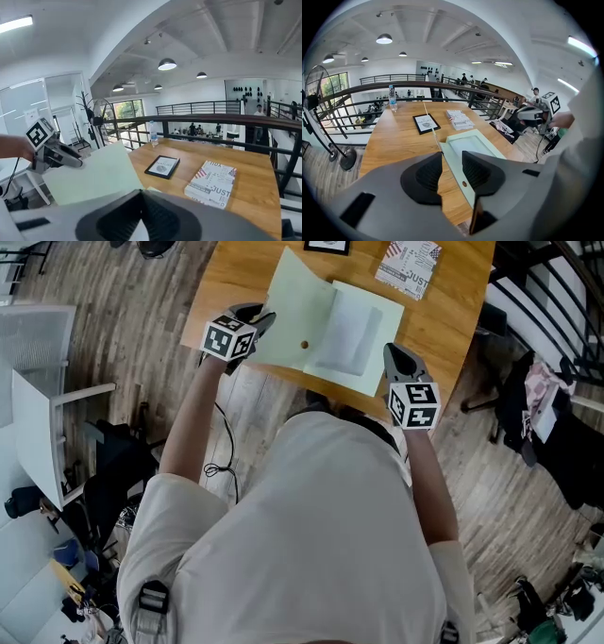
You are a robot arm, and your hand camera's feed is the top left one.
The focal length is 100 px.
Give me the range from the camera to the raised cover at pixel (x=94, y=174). 0.26 m.
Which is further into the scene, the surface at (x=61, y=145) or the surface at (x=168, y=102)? The surface at (x=168, y=102).
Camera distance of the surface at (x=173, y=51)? 4.33 m.
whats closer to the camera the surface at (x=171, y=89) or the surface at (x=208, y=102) The surface at (x=208, y=102).
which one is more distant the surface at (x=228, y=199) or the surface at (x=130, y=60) The surface at (x=130, y=60).
